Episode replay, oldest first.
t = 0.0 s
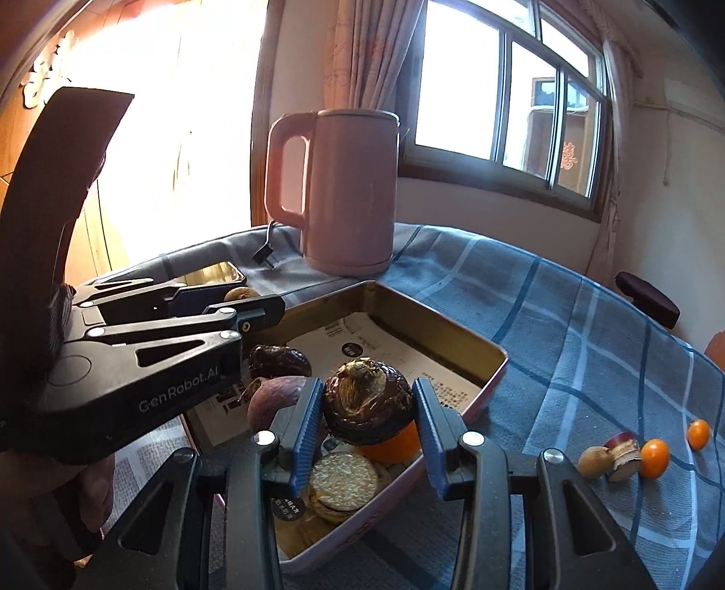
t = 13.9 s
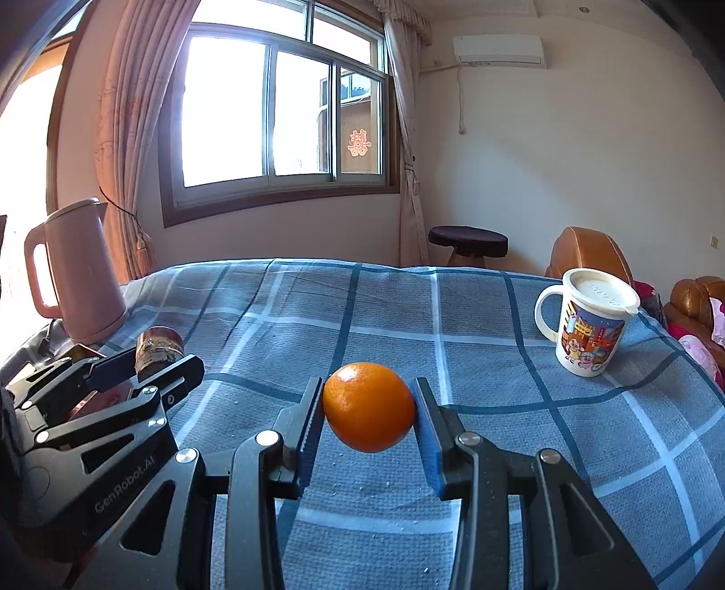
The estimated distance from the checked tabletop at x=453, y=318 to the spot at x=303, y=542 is 27 cm.
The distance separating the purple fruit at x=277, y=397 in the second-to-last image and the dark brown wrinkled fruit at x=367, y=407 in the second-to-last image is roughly 6 cm.
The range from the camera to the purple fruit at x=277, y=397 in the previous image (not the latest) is 13 cm.
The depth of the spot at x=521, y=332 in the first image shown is 28 cm.
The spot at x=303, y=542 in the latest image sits 11 cm from the camera.
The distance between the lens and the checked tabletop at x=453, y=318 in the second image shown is 32 cm.
